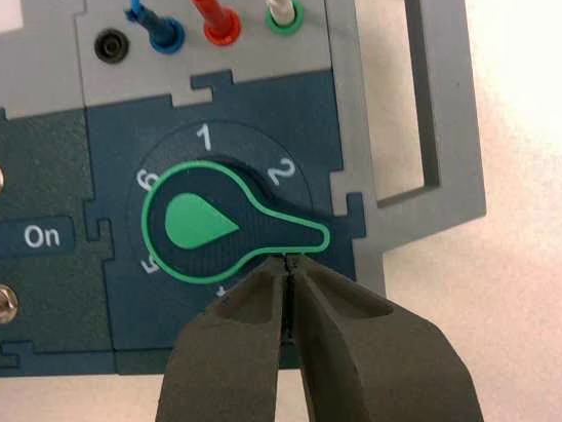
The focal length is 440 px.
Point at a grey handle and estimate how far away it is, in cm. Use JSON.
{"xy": [443, 100], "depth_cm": 15.0}
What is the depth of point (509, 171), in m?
0.227
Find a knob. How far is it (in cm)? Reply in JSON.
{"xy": [202, 226], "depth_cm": 14.4}
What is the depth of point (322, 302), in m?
0.096
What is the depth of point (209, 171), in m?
0.145
